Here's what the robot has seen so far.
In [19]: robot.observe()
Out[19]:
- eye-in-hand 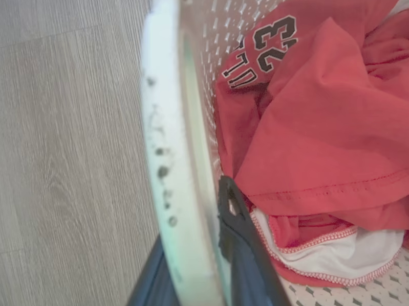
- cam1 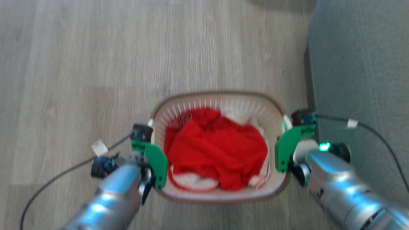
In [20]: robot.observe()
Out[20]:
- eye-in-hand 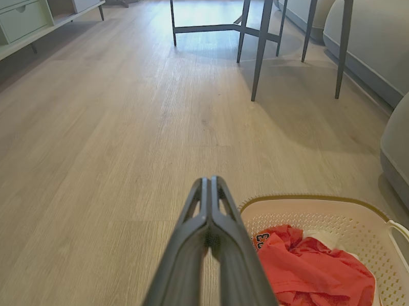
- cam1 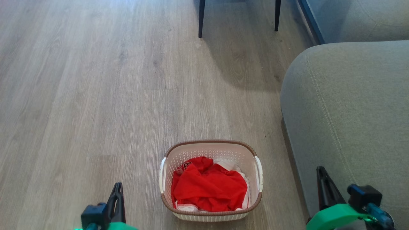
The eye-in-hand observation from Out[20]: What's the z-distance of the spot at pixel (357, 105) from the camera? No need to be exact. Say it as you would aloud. One hundred seven centimetres
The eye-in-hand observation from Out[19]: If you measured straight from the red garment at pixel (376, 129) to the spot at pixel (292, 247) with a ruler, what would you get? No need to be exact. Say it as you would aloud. Nine centimetres
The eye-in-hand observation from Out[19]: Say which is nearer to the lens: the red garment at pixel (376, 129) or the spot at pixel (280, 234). The red garment at pixel (376, 129)
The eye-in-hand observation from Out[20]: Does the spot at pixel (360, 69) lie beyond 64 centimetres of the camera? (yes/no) Yes
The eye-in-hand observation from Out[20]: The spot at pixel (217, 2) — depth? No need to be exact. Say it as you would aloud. Two hundred seventy-nine centimetres
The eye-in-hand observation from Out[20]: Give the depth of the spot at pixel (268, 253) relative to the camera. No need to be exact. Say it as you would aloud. Forty-eight centimetres
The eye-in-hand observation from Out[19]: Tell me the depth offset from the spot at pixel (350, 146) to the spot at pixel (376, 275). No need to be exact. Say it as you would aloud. Three centimetres
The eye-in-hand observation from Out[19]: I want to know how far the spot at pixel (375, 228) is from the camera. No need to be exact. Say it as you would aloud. Fifteen centimetres
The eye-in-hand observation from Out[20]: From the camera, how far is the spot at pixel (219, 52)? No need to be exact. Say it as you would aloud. One hundred sixty-three centimetres
